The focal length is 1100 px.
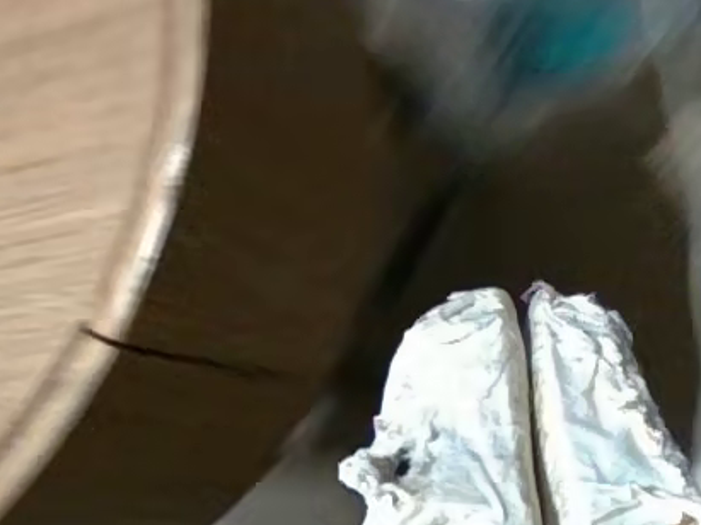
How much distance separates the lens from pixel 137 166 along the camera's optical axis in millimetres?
306

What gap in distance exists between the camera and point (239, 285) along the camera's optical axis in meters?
0.34

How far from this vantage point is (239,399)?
0.37 meters

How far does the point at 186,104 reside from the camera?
300mm

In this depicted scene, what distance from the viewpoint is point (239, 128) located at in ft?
1.04

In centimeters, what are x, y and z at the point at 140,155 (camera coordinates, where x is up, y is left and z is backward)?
(2.8, 5.6, -30.6)

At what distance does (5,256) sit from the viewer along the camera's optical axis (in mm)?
326

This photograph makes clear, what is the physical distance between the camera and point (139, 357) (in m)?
0.31

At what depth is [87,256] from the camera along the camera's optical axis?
1.016 ft

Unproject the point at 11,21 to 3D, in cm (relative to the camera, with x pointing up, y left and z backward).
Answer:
(6.9, 9.7, -33.4)

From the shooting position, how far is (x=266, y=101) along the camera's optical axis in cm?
32.8

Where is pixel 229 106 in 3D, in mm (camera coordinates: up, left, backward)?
(42, 32, -311)
